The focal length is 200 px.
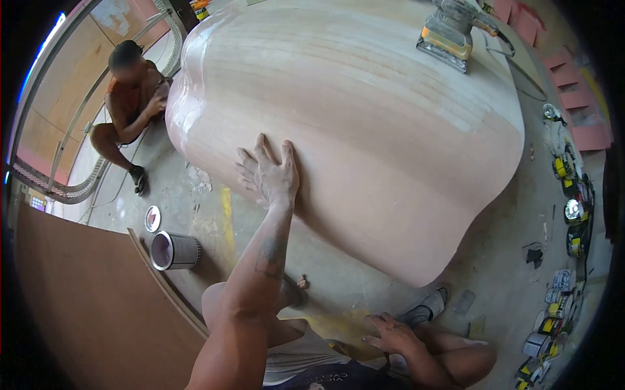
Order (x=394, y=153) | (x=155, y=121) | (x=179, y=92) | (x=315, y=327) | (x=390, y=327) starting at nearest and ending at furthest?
1. (x=394, y=153)
2. (x=390, y=327)
3. (x=179, y=92)
4. (x=315, y=327)
5. (x=155, y=121)

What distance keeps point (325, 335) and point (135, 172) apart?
4.412 ft

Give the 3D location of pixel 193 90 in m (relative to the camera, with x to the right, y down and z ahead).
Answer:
(-0.374, -0.316, 0.478)

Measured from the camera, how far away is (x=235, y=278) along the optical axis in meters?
0.260

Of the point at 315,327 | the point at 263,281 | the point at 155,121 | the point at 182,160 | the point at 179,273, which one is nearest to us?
the point at 263,281

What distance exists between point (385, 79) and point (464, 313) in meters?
0.963

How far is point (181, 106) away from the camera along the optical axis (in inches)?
19.80

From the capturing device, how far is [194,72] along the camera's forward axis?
42.4 centimetres

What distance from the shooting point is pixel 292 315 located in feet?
2.245

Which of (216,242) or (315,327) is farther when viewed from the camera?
(216,242)

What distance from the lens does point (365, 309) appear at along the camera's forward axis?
65.6 cm

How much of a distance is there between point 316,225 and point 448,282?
2.404 ft

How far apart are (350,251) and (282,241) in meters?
0.170

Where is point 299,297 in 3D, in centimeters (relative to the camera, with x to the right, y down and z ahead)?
(-5.4, 39.6, 68.0)

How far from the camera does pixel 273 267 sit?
298 millimetres

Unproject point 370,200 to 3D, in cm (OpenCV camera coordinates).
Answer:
(10.9, 1.5, 37.4)

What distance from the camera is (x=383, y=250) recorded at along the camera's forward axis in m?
0.390

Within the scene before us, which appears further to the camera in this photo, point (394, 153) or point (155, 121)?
point (155, 121)

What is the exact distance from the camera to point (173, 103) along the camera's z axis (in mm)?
528

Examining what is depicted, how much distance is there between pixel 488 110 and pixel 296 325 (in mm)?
601

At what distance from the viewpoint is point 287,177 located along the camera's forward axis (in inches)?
14.96

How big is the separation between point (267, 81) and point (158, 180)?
3.231ft

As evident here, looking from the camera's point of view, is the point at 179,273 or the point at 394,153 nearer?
the point at 394,153
